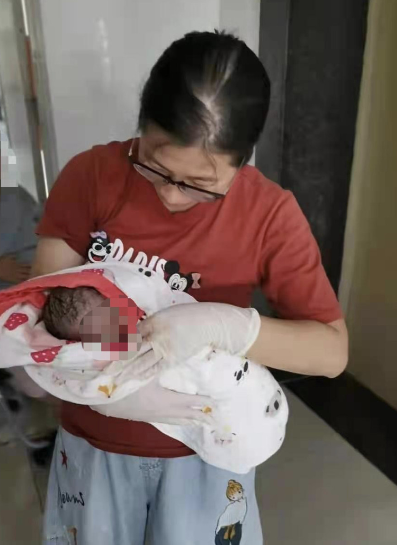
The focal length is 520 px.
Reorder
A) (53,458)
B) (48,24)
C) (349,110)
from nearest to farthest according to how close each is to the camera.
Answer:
(53,458) → (48,24) → (349,110)

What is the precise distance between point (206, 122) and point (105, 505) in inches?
24.4

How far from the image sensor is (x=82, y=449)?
84 centimetres

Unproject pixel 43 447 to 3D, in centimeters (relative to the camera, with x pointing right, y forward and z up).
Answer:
(-50, 165, -56)

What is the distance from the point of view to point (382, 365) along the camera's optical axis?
177 centimetres

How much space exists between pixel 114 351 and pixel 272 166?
43.7 inches

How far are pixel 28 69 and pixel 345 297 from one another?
1.29m

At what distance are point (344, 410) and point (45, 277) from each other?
4.64 ft

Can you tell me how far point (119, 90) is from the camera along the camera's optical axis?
58.0 inches

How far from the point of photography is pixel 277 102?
5.16ft

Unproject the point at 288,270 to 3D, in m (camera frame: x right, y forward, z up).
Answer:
(0.13, 0.74, 0.00)

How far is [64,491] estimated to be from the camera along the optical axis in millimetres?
889

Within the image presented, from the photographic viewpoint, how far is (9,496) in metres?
1.55

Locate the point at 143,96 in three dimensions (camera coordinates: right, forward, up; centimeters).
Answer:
(-7, 69, 24)

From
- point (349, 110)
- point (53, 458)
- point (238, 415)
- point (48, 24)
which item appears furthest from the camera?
point (349, 110)

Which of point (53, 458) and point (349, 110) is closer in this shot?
point (53, 458)

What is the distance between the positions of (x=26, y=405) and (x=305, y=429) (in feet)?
3.10

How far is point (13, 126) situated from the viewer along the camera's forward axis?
2.28 metres

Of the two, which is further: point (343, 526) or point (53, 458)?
point (343, 526)

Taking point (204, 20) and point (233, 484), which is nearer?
point (233, 484)

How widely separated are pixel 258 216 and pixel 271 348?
0.61ft

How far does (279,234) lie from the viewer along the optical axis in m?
0.73

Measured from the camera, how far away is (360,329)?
1834mm
